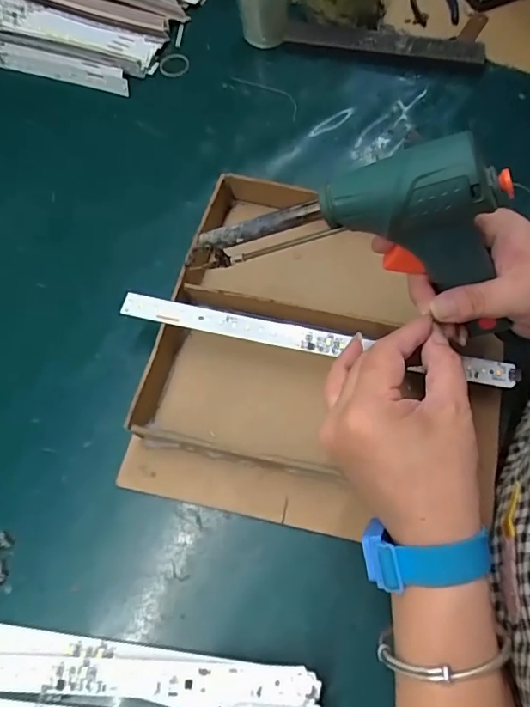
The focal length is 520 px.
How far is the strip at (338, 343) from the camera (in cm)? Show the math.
Opposite edges: (121, 305), (520, 378)
True size: about 29.3 cm
Apparent size = sqrt((520 - 121)^2 + (378 - 305)^2) = 406 px
Distance from the camera = focal length * true size / apparent size = 520 * 29.3 / 406 = 37.5 cm
